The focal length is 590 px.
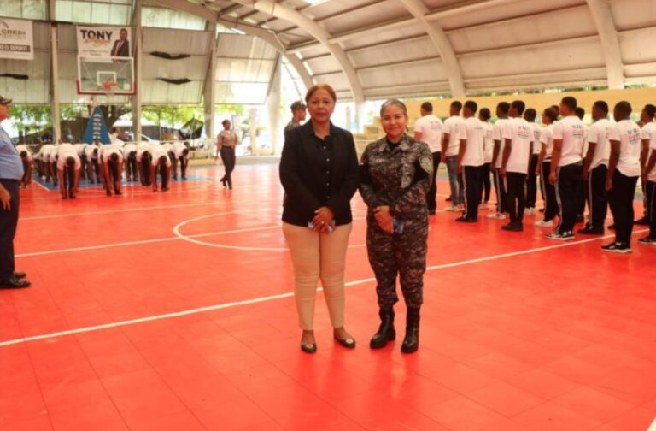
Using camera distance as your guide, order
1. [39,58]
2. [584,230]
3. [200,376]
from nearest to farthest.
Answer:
[200,376]
[584,230]
[39,58]

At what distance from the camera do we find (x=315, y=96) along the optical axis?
3.60 m

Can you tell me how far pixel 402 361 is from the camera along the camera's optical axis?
365 centimetres

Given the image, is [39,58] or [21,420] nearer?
[21,420]

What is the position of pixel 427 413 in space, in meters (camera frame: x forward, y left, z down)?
(2.96, -0.50, 1.00)

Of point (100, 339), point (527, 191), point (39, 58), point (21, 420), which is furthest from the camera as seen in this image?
point (39, 58)

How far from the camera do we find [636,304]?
477 centimetres

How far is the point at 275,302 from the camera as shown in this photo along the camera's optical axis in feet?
16.1

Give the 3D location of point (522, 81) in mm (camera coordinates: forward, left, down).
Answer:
(20344, -6722, -4624)

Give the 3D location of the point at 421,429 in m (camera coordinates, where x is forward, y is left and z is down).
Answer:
(2.79, -0.44, 1.02)

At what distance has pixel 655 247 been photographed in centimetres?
699

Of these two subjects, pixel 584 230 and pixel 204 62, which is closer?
pixel 584 230

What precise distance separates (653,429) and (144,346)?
297 centimetres

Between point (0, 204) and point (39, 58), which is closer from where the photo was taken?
point (0, 204)

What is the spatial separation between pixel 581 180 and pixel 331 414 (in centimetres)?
580

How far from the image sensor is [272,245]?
7.30 metres

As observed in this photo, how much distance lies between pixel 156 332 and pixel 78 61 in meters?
20.3

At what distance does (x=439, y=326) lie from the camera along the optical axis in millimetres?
4305

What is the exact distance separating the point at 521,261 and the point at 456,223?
249cm

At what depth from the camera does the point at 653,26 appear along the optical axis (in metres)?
16.0

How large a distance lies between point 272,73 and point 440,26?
11289 millimetres

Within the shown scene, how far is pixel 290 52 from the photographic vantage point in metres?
29.1

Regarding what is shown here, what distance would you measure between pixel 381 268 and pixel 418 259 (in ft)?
0.84
